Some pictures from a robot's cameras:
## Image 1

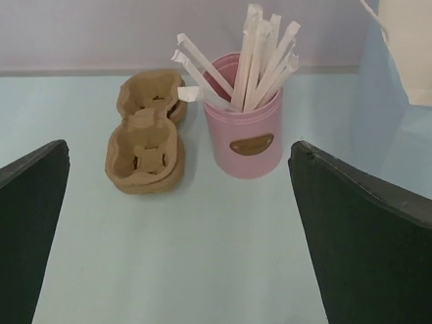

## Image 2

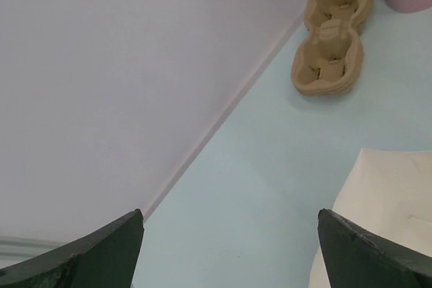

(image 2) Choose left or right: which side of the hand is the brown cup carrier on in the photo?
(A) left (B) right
(B) right
